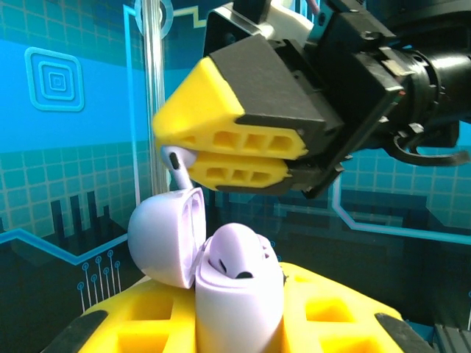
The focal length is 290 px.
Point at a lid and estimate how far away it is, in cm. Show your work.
Location: (167, 224)
Opposite edges: (167, 193), (167, 284)
Apparent span = 284 − 193 = 91 px
Real span ≈ 2.2 cm
Depth = focal length × real span / apparent span = 290 × 2.2 / 91 = 7.0 cm
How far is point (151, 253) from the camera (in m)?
0.07
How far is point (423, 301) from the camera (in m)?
0.64
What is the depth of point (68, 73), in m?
0.59
